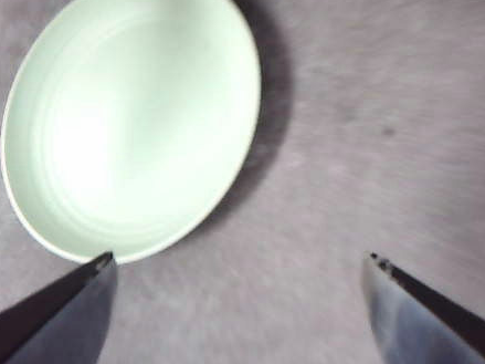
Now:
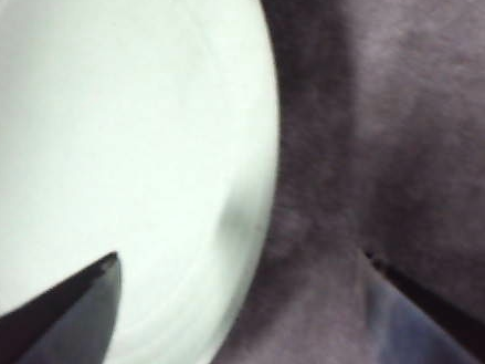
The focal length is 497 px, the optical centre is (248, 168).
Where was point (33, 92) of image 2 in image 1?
[117, 86]
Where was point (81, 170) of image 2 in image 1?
[144, 127]
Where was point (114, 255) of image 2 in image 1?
on the gripper
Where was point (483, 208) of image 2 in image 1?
[343, 138]
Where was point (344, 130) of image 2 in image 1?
[287, 107]
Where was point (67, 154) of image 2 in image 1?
[137, 119]
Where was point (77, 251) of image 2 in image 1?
[138, 170]
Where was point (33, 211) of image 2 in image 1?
[110, 151]
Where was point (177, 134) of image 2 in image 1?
[203, 108]
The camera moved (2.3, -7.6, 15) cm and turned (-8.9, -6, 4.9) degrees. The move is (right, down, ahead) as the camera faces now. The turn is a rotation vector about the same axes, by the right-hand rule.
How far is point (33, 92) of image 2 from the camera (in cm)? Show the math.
In image 1: (117, 86)
Lens distortion: small
Corrected for the turn = (117, 86) rotated by (8.9, 6, -4.9) degrees = (158, 16)
Disparity in x = 158 − 33 = 125 px
Pixels from centre = 158 − 248 = -90 px
Depth = (focal length × move right − pixels from centre × move ahead) / disparity = (497 × 2.3 − (-90) × 15) / 125 = (1143.1 − (-1350)) / 125 = 2493.1 / 125 = 19.9 cm
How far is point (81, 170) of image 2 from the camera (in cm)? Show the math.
In image 1: (144, 127)
Lens distortion: small
Corrected for the turn = (144, 127) rotated by (8.9, 6, -4.9) degrees = (189, 56)
Disparity in y = 56 − 170 = -114 px
Pixels from centre = 56 − 168 = -112 px
Depth = (focal length × move down − pixels from centre × move ahead) / disparity = (497 × (-7.6) − (-112) × 15) / (-114) = (-3777.2 − (-1680)) / (-114) = -2097.2 / (-114) = 18.4 cm
